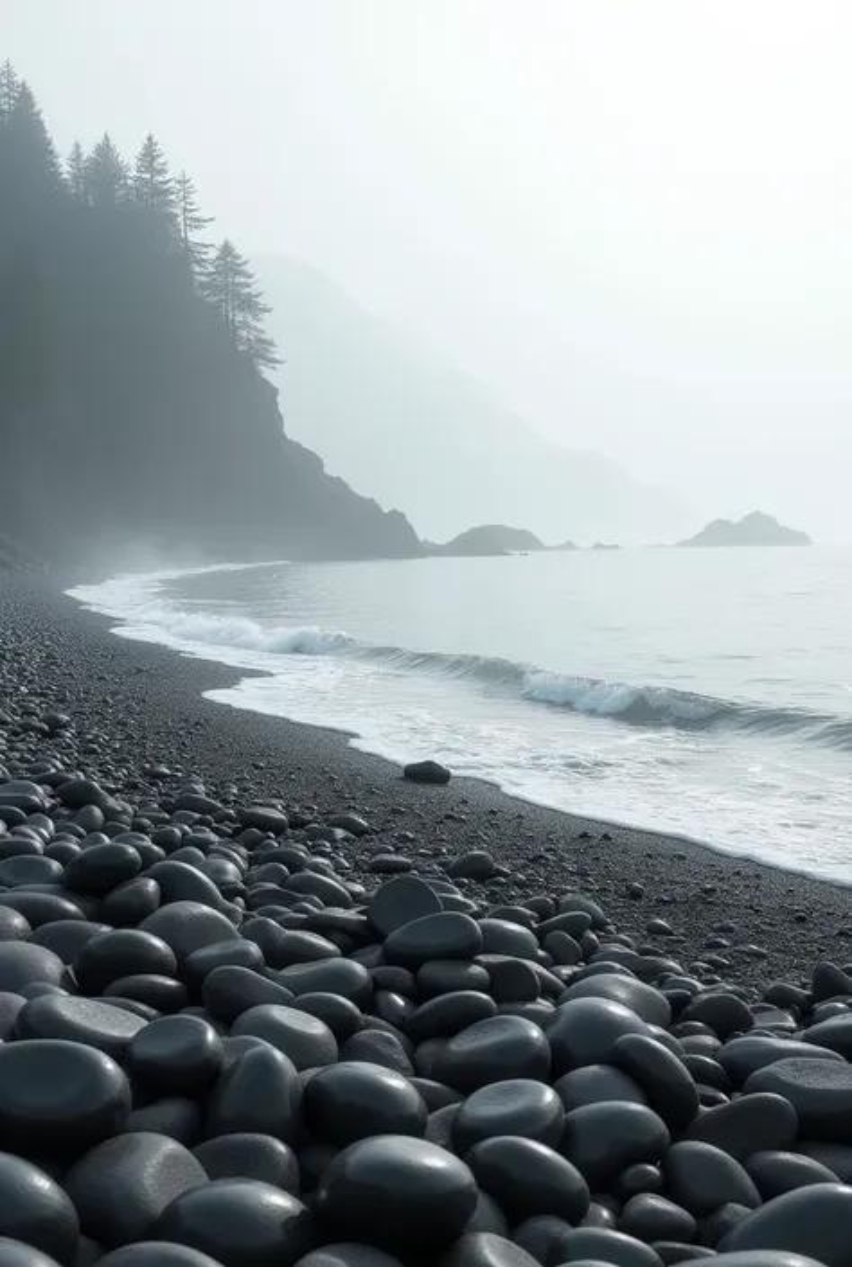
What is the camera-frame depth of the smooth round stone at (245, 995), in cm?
290.4
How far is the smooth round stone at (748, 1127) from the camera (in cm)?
264.3
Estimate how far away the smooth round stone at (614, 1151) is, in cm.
247.7
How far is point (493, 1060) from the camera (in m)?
2.768
